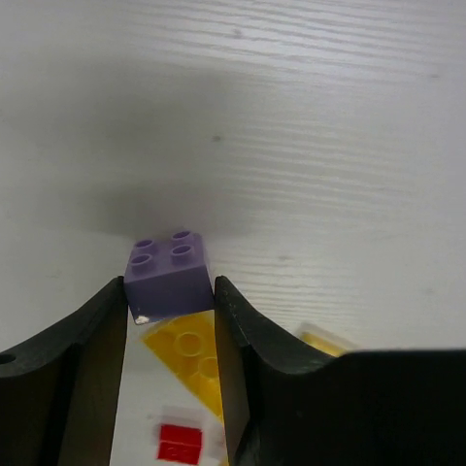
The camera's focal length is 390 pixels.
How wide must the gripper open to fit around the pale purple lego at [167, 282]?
~30 mm
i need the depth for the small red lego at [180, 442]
~208 mm
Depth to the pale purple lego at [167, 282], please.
~138 mm
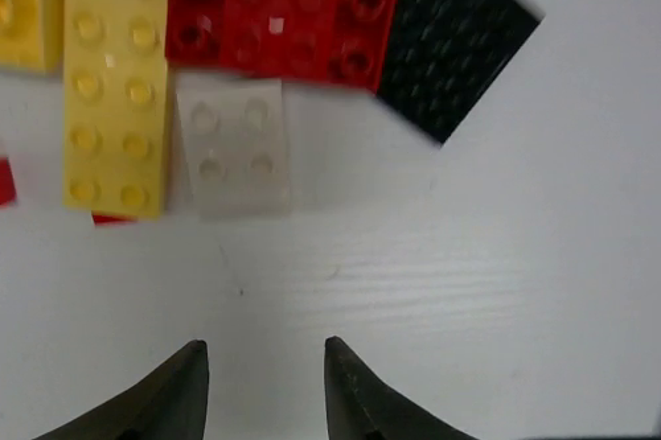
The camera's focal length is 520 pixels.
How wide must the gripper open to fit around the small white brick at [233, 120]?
~32 mm
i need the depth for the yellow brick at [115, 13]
~149 mm
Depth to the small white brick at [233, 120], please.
~159 mm
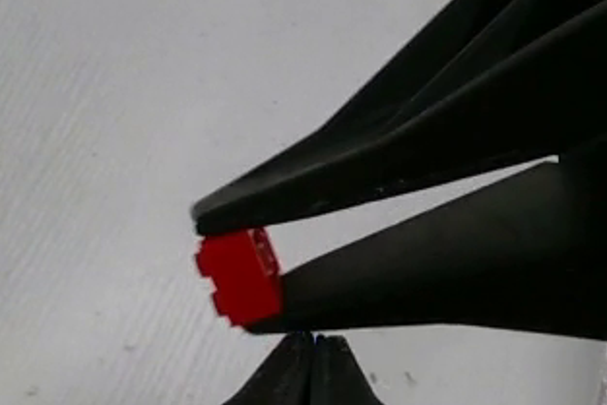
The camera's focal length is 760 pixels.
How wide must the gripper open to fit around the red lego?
~12 mm
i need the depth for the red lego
~134 mm
